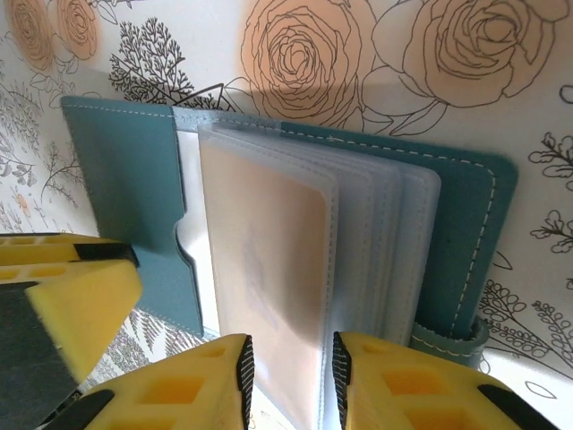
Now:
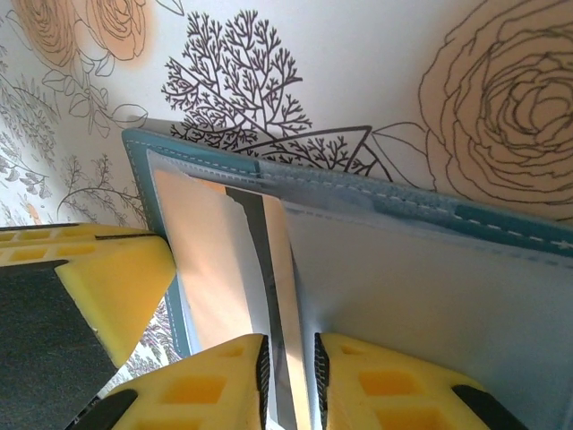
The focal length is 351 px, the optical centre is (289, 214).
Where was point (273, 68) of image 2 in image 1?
[169, 53]
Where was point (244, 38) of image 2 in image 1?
[152, 36]
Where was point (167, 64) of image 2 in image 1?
[111, 58]
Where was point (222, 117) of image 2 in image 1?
[145, 92]
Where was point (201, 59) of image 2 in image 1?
[130, 53]
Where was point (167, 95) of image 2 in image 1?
[112, 81]
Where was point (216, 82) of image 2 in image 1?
[139, 68]
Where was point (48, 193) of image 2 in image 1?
[34, 181]
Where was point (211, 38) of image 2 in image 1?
[134, 37]
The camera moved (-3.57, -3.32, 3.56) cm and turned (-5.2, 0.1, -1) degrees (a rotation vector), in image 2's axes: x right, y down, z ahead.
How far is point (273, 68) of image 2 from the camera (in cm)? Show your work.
Same point in image 1: (169, 53)
Lens distortion: small
Corrected for the turn = (169, 53) rotated by (5.2, -0.1, 1) degrees = (166, 10)
Disparity in x = 166 - 273 = -107 px
Pixels from centre = 166 - 289 = -123 px
Depth = (focal length * move right - pixels from centre * move ahead) / disparity = (351 * (-3.57) - (-123) * 3.56) / (-107) = (-1253.07 - (-437.88)) / (-107) = -815.19 / (-107) = 7.6 cm
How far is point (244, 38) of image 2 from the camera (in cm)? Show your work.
Same point in image 1: (152, 36)
Lens distortion: small
Corrected for the turn = (152, 36) rotated by (5.2, -0.1, 1) degrees = (148, -9)
Disparity in x = 148 - 244 = -96 px
Pixels from centre = 148 - 289 = -141 px
Depth = (focal length * move right - pixels from centre * move ahead) / disparity = (351 * (-3.57) - (-141) * 3.56) / (-96) = (-1253.07 - (-501.96)) / (-96) = -751.11 / (-96) = 7.8 cm
